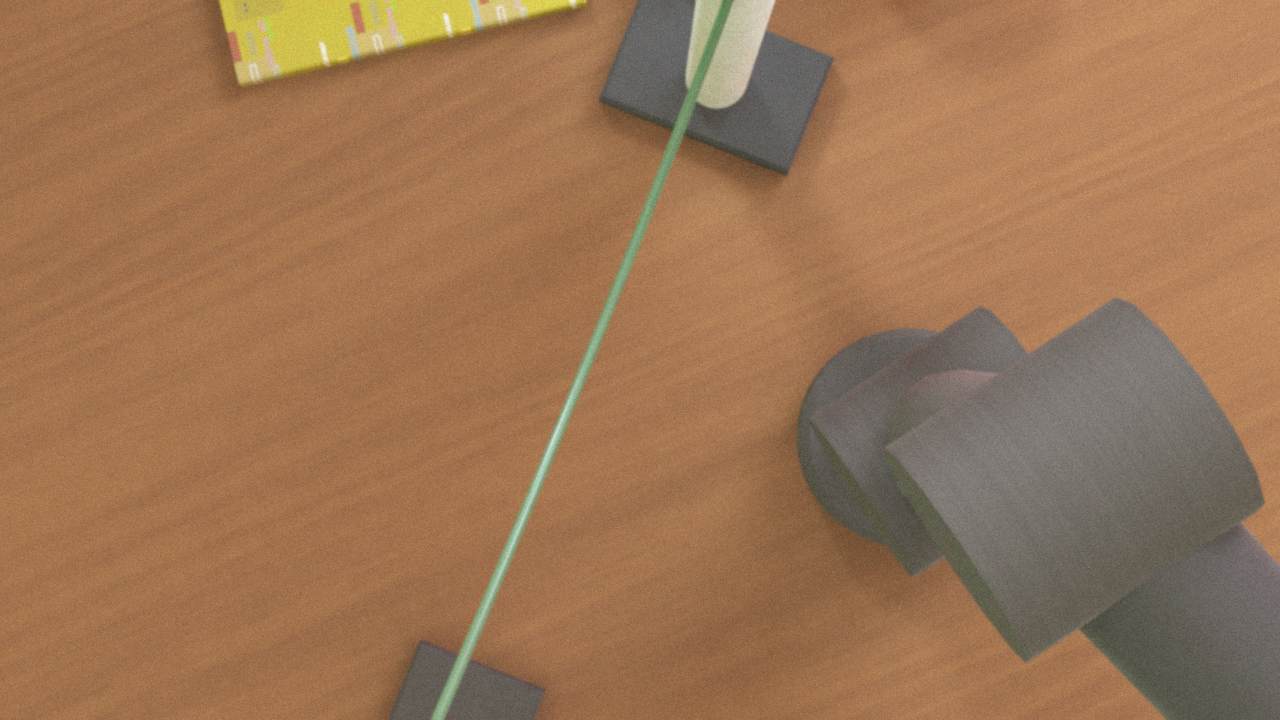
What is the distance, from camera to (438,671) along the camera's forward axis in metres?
1.076

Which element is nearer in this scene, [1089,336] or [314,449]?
[1089,336]

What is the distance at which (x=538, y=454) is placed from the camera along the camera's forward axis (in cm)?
109.4

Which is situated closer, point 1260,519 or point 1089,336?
point 1089,336

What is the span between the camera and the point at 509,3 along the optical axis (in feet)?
3.570

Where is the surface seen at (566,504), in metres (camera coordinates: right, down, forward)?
(-0.035, 0.069, 1.093)

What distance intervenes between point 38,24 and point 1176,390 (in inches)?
25.49

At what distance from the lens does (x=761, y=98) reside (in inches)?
42.62

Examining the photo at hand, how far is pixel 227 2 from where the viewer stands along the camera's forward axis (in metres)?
1.088

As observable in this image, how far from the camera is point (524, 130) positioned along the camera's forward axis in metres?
1.097

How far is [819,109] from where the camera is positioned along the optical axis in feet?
3.601

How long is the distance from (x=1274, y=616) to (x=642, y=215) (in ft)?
0.892

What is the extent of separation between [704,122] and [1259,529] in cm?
33.0

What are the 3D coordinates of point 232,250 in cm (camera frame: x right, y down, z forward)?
(-19.6, -5.3, 109.6)

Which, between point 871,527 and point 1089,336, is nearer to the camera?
point 1089,336

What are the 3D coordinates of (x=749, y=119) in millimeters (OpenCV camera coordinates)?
(52, -114, 1082)

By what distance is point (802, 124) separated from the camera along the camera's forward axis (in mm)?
1082

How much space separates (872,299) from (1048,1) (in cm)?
16.7

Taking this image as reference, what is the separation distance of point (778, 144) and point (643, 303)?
100mm

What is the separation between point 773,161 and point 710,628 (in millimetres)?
225

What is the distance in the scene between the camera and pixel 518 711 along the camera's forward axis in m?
1.076
